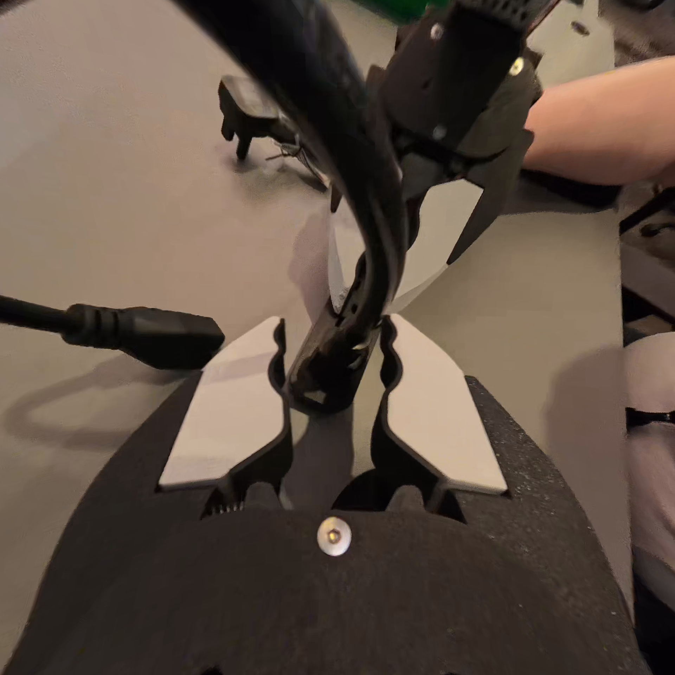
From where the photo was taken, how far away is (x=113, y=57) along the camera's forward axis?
23.4cm

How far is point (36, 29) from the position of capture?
0.226m

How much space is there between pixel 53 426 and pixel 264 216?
0.588 feet

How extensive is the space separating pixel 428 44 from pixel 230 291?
0.167 metres

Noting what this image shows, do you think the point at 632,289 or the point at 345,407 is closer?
the point at 345,407

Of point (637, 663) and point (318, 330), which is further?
point (318, 330)

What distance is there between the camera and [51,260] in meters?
0.172

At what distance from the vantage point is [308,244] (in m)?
0.215

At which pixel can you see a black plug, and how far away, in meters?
(321, 372), 0.147 meters

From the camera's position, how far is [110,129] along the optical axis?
0.211m

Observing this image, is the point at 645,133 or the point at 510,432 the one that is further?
the point at 645,133

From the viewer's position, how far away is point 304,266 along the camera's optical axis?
208 millimetres

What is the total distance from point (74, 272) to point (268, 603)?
0.214 meters

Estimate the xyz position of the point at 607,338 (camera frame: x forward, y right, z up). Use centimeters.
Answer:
(24.8, 23.6, -0.1)

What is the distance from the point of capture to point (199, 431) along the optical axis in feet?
0.235

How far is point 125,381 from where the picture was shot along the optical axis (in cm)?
15.9

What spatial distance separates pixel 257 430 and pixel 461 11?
0.198m

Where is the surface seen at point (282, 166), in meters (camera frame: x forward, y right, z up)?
(0.234, -0.045, 0.141)
